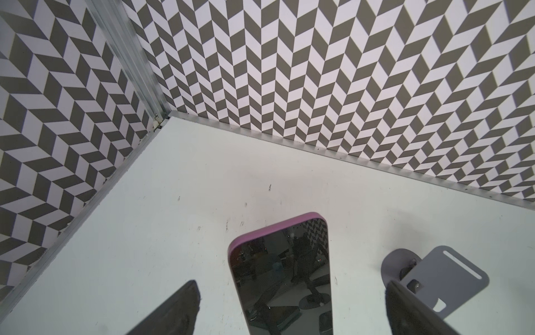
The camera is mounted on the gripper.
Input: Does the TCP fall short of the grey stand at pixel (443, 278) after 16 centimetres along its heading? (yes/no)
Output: No
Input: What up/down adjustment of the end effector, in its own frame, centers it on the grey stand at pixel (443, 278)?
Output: The gripper should go 11.1 centimetres down.
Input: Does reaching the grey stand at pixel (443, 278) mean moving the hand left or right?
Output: I'm going with right.
